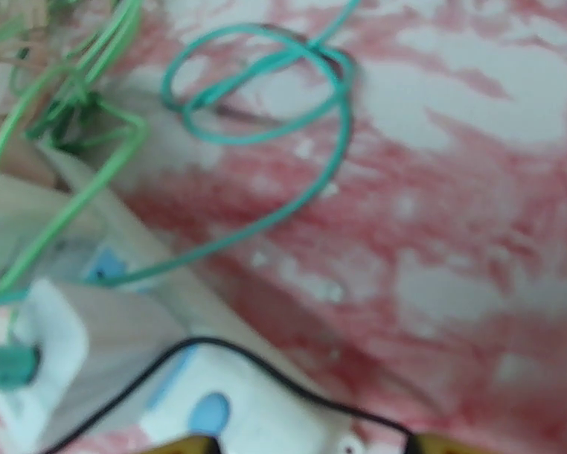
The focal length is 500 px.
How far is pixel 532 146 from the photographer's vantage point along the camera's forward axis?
0.157 metres

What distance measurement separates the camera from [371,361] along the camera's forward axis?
165mm

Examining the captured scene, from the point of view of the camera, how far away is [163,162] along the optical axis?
21.5 cm

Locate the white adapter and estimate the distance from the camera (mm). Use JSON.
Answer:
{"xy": [105, 341], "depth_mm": 124}

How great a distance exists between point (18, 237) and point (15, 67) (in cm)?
19.9

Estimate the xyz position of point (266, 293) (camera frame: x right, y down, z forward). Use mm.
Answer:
(-7, 25, 185)

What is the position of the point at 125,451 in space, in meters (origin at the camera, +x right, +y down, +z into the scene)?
(-0.072, 0.100, 0.196)

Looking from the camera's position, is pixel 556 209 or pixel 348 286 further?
pixel 348 286

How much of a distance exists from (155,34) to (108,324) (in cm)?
16.5

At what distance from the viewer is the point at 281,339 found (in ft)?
0.587

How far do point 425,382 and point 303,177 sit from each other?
87 millimetres

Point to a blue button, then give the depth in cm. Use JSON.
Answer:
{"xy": [210, 412], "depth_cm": 15.0}

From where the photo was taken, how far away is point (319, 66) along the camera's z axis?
0.191 meters

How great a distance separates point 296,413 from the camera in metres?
0.142

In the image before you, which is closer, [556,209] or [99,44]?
[556,209]

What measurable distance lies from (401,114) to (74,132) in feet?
0.539

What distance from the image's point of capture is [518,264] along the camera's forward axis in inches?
5.97

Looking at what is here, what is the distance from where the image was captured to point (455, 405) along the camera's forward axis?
15.1 centimetres

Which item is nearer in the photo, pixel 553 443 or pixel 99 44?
pixel 553 443
